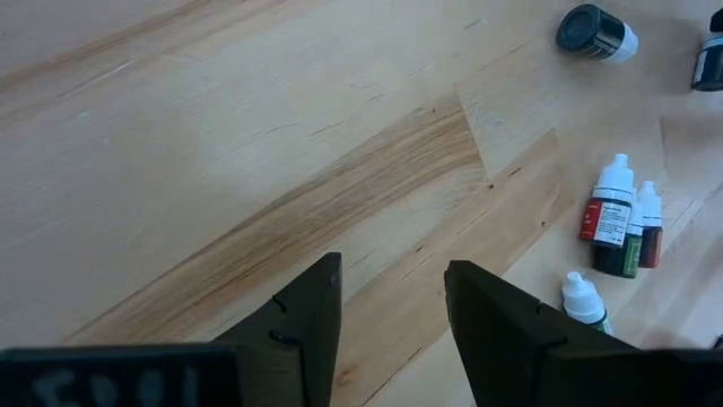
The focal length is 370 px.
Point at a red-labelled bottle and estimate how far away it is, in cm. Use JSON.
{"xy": [606, 218], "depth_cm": 18.0}
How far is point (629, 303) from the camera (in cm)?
23.1
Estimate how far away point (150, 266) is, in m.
0.097
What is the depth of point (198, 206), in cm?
10.1
